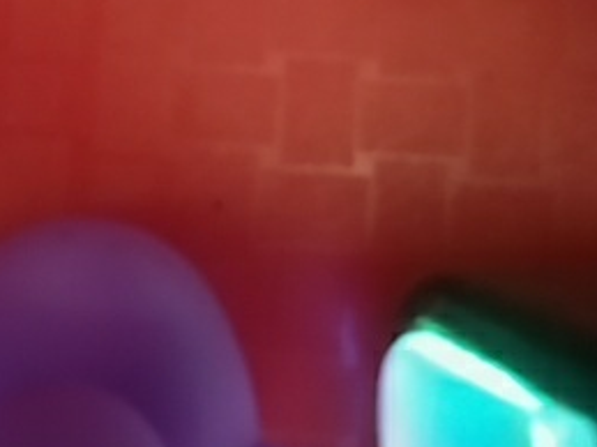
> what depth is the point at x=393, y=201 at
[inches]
3.1
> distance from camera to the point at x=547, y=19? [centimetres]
8.1
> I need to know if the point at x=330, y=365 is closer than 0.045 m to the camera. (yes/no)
no
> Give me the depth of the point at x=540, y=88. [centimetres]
8.2
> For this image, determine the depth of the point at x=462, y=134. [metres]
0.081
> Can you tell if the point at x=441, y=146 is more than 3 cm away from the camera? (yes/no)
yes
